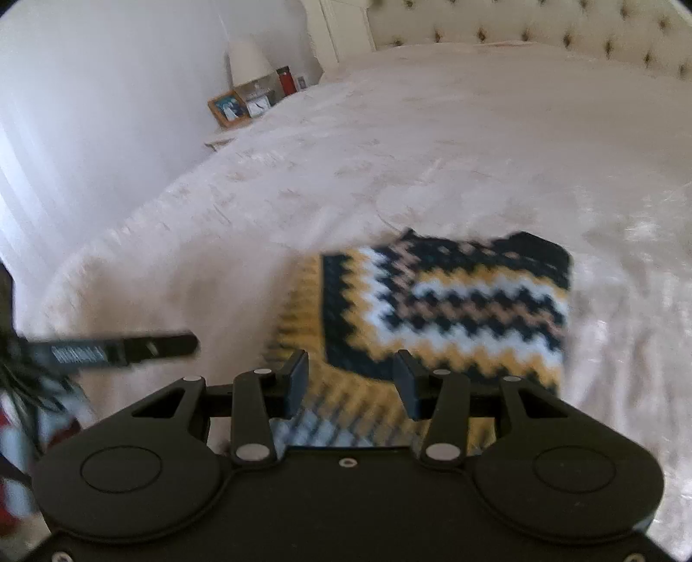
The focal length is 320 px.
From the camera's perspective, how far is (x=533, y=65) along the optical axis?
2.165ft

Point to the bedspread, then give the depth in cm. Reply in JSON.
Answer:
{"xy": [433, 143], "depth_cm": 45.1}

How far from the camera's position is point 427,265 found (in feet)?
0.77

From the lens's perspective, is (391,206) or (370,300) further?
(391,206)

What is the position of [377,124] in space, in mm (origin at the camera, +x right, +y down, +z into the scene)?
(52, -310, 548)

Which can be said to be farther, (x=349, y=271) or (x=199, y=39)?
(x=199, y=39)

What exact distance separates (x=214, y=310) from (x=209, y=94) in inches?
51.82

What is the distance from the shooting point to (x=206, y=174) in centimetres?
58.7

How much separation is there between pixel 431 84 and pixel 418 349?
2.419 ft

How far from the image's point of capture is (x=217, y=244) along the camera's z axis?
0.40m

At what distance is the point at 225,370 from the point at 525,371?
0.23 meters

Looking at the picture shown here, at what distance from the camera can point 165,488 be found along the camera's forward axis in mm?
42

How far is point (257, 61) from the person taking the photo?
3.393ft

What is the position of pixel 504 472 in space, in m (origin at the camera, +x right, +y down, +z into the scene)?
(0.029, 0.034, 0.048)

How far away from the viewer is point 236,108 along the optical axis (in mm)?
1162

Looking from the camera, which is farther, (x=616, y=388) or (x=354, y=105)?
(x=354, y=105)

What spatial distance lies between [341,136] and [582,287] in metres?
0.48

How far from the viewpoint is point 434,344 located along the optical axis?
0.19 meters
